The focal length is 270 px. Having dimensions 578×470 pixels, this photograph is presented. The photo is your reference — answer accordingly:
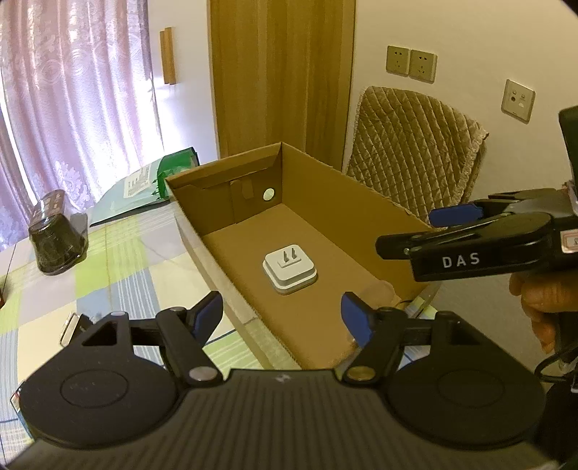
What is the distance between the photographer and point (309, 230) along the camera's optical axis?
466mm

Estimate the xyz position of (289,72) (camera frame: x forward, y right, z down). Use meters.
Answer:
(0.666, 0.018, -0.444)

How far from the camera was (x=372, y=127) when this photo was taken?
2.484 ft

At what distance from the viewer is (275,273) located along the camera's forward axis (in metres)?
0.35

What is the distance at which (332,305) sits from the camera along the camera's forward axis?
0.35m

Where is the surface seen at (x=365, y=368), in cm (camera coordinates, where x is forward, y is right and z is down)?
(6.2, 2.1, 3.6)

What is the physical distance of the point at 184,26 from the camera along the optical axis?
1.905ft

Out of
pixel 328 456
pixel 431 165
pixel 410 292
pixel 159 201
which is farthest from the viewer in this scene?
pixel 431 165

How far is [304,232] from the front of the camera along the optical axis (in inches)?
18.16

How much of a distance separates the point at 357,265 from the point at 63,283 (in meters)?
0.51

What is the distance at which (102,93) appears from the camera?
3.174 ft

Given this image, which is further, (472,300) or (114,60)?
(114,60)

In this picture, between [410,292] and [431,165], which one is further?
[431,165]

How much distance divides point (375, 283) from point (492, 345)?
0.32 meters

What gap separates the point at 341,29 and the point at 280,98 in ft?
1.08

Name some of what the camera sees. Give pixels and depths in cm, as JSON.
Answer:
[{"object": "green packet", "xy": [145, 184], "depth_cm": 50.6}]

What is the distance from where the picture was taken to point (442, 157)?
1.977 feet

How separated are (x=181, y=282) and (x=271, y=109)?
0.54 metres
